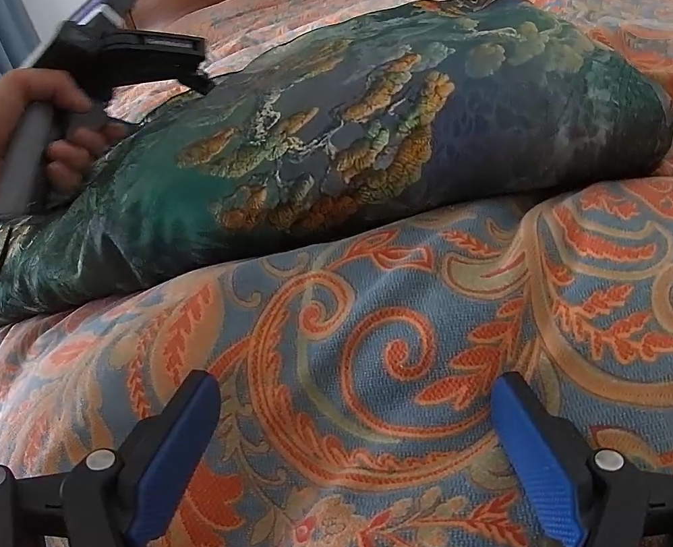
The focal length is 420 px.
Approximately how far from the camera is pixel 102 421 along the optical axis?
147mm

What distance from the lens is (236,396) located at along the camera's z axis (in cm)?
14.8

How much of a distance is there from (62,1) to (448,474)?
271.9cm

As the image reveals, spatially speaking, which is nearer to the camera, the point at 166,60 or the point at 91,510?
the point at 91,510

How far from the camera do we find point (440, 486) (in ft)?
0.330

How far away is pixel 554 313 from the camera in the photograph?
0.390 feet

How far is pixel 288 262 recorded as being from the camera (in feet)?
0.581

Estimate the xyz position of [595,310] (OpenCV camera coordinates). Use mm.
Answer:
(81, 12, 113)

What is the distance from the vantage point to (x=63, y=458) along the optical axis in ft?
0.456

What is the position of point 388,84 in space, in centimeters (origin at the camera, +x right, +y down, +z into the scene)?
(2.3, -8.5, 17.2)

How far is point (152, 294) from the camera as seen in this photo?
0.651ft

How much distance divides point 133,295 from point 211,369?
0.096 m

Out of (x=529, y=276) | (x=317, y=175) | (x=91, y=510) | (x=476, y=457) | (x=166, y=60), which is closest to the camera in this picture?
(x=91, y=510)

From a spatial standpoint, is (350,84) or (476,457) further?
(350,84)

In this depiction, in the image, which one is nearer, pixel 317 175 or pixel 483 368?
pixel 483 368

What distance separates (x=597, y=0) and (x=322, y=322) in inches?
21.72

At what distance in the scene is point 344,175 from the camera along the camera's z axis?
0.551 feet

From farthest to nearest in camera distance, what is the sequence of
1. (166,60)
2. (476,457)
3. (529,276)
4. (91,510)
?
(166,60) → (529,276) → (476,457) → (91,510)

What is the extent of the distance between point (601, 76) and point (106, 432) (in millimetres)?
262

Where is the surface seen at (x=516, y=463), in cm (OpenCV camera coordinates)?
(4.4, 4.8, 8.9)

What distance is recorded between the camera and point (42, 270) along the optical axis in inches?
9.29

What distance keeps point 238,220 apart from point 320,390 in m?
0.086

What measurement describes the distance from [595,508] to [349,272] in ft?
0.403
